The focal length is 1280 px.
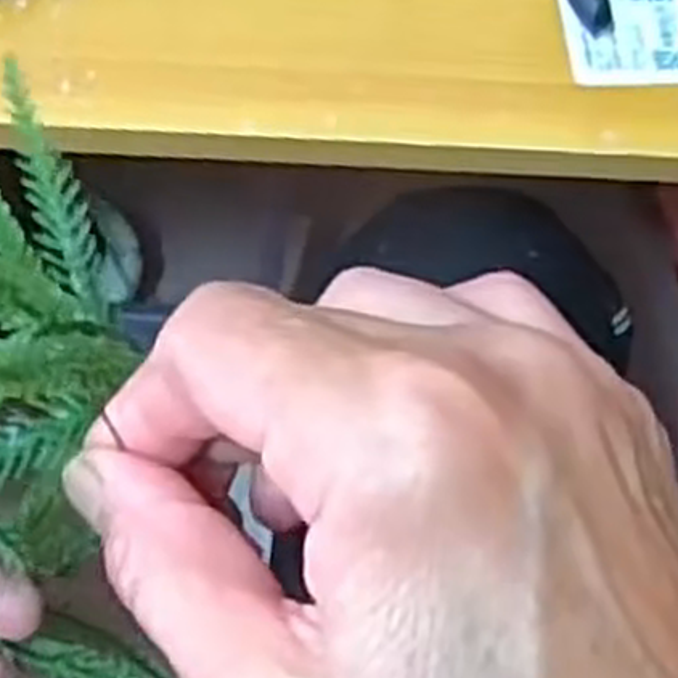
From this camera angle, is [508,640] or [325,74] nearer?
[508,640]

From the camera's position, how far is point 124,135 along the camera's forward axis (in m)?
0.404

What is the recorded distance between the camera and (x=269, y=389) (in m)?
0.177

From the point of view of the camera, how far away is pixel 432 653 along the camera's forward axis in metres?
0.163

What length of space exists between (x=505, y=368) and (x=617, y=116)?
10.72 inches

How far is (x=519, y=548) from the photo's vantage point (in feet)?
0.542

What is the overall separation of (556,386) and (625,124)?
0.881 feet

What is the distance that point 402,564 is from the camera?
0.164 m

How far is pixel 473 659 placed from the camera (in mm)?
163

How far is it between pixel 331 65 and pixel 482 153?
0.058 m

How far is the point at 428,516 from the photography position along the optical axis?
0.531ft

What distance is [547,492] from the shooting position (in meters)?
0.169

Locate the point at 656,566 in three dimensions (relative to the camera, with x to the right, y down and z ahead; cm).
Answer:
(4.4, 3.1, 17.8)

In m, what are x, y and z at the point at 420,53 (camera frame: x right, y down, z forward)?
(0.027, -0.096, 0.429)

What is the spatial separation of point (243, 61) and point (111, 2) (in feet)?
0.163

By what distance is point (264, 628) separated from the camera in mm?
184

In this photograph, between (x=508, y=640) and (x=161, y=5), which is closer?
(x=508, y=640)

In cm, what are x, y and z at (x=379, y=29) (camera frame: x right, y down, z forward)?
(1.4, -10.5, 43.3)

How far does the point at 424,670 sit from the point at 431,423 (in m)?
0.031

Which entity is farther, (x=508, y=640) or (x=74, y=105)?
(x=74, y=105)

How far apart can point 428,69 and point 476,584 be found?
288 mm
